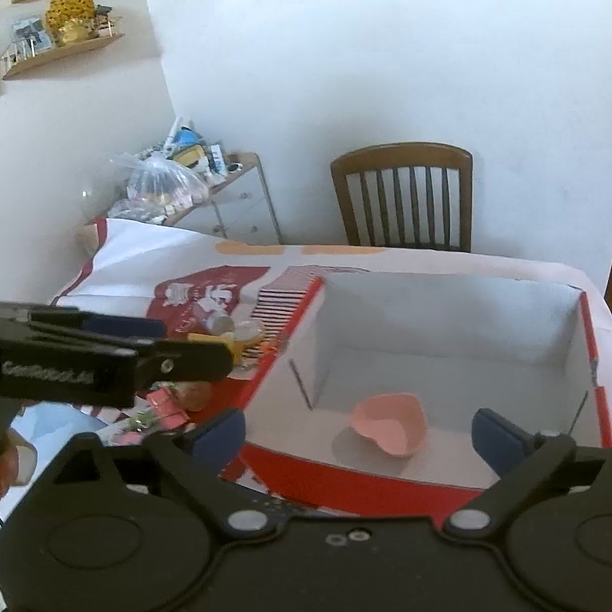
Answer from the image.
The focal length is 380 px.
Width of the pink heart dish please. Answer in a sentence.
It measures about 0.071 m.
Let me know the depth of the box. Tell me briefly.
Maybe 0.385 m.
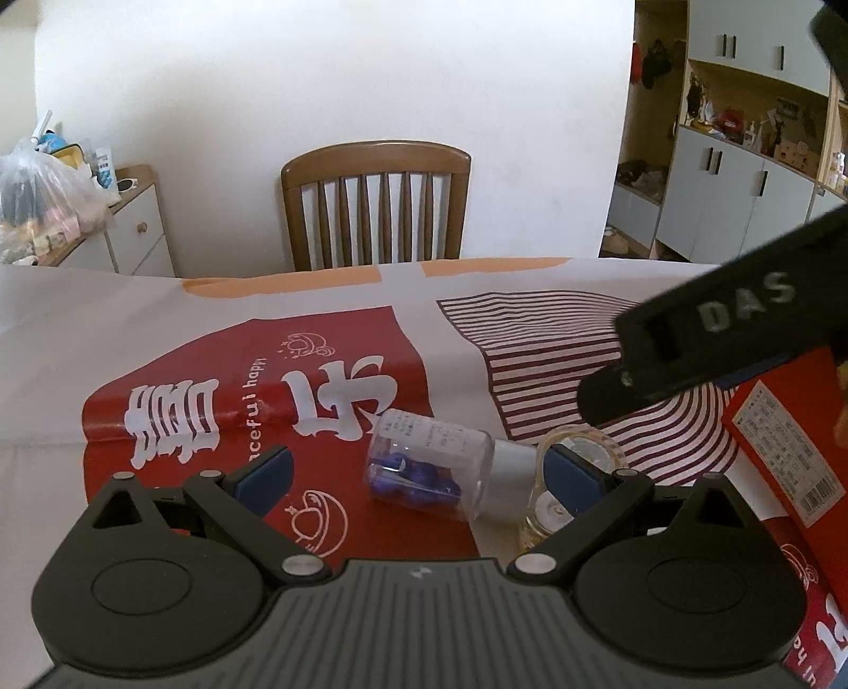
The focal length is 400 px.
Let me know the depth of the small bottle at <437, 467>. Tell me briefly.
Maybe 0.154 m.
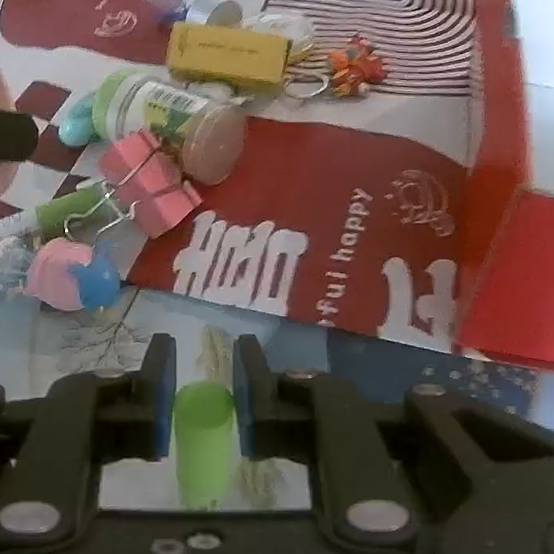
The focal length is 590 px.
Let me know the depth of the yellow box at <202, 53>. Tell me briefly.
Maybe 0.344 m.
